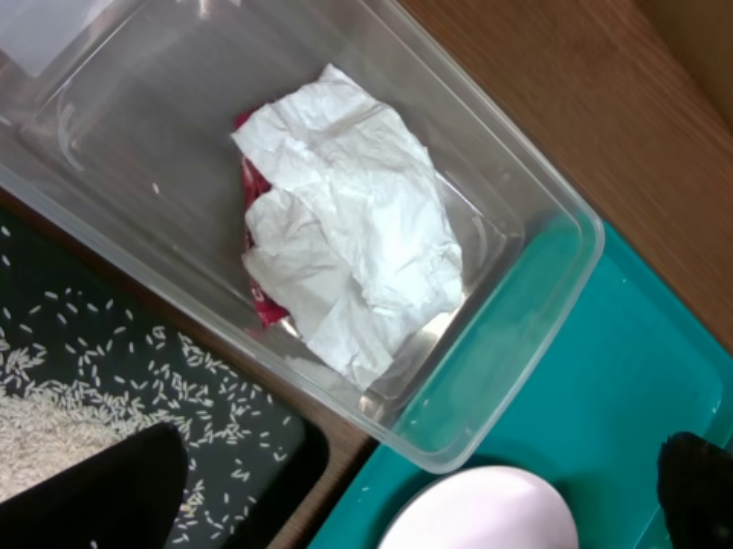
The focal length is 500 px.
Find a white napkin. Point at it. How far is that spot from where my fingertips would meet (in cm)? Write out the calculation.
Where the fingertips would meet: at (420, 451), depth ≈ 9.5 cm
White napkin: at (353, 260), depth ≈ 30.4 cm
Forward = object depth - fingertip depth = 30.4 - 9.5 = 20.9 cm
Right of the fingertips ≈ -4.3 cm
Down from the fingertips ≈ -4.4 cm
Straight-line distance = √(forward² + right² + down²) = √(20.9² + (-4.3)² + (-4.4)²) = 21.8 cm
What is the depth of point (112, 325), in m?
0.304
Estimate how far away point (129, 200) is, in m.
0.303
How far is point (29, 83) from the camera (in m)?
0.281
